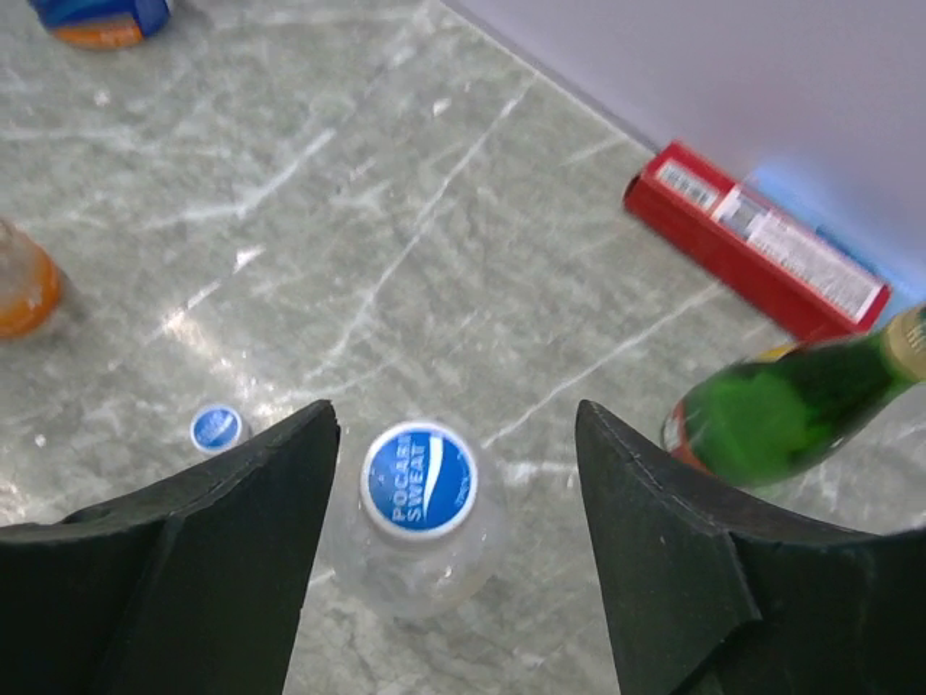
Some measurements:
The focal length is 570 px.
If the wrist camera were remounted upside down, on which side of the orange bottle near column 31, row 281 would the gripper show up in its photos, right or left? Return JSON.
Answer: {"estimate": "left"}
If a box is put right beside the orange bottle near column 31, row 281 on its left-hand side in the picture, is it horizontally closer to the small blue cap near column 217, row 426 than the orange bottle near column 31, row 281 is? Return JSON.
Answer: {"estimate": "no"}
